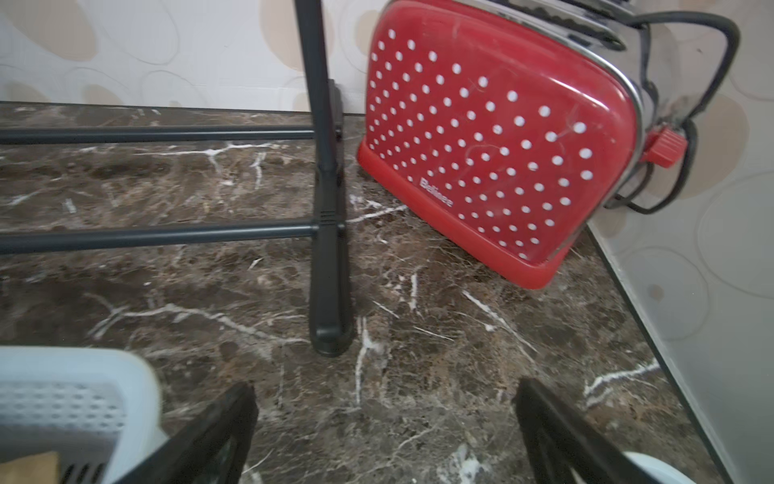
Question: Euclidean distance, fingertips → the red polka-dot toaster located at (493, 137), in cm? Just the number.
Answer: 20

